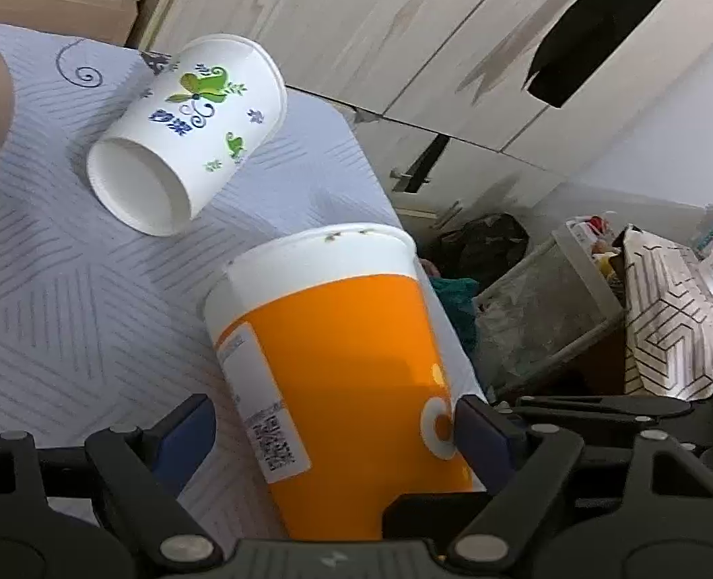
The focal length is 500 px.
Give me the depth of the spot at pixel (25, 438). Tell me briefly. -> I'd estimate 8.1 centimetres.
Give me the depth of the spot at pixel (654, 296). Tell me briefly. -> I'd estimate 53.8 centimetres.
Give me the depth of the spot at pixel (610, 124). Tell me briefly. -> I'd estimate 112.3 centimetres.
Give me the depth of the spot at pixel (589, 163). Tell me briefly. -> I'd estimate 125.0 centimetres.
